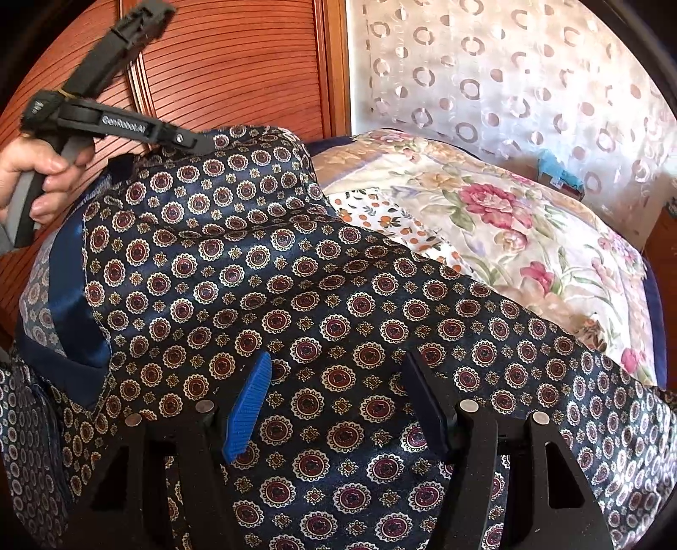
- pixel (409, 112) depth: 1491 mm.
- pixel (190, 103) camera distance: 496 mm.
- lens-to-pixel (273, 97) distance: 696 mm.
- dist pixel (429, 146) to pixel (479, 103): 780 mm.
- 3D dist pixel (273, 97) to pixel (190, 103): 304 mm.
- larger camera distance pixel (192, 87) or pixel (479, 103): Pixel (479, 103).
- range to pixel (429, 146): 926 mm.
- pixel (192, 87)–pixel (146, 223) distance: 647 mm.
